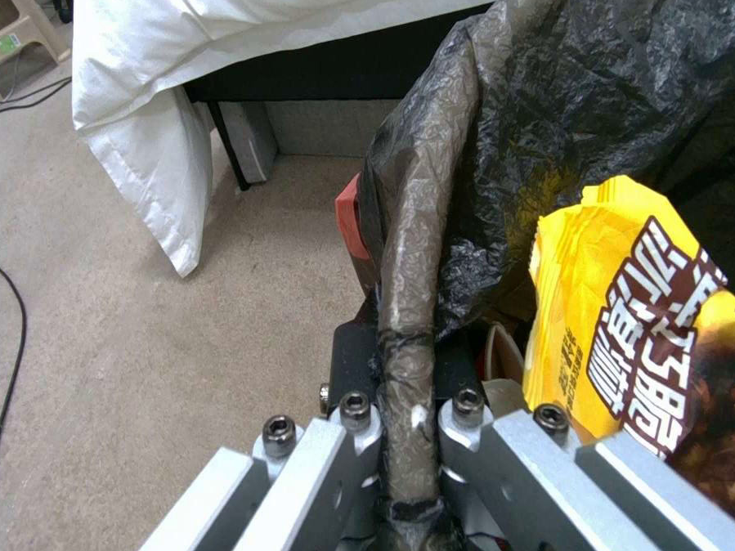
Along the camera's viewing axis, the spot at pixel <55, 127> is 126 cm out.
The distance from the camera to the spot at pixel <65, 31> is 173 cm.
The camera is separated from the spot at pixel <26, 105> by 138 cm.
Out of the spot at pixel <69, 202> and the spot at pixel <249, 422>, the one further from the camera is the spot at pixel <69, 202>.
The Euclidean distance from the spot at pixel <55, 127> to the spot at pixel <69, 202> measures 40 cm.
The depth of the spot at pixel <115, 47> is 58 cm.
The spot at pixel <335, 45> is at a depth of 61 cm.
